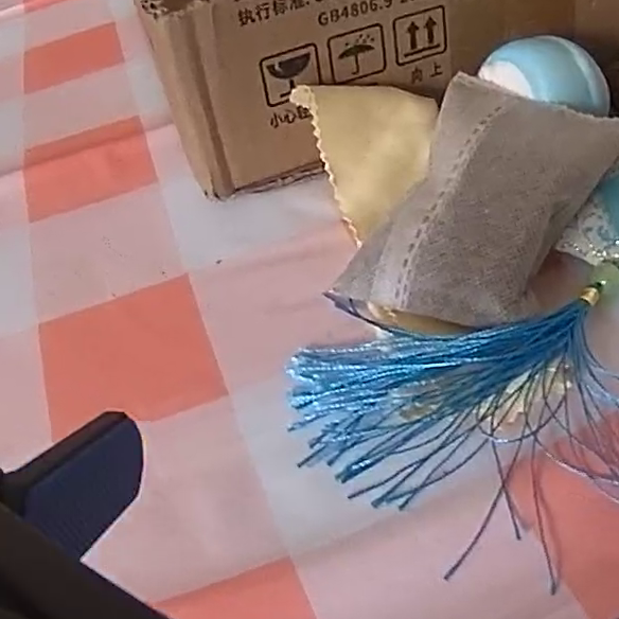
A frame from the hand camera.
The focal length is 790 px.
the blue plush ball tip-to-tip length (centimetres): 4.1
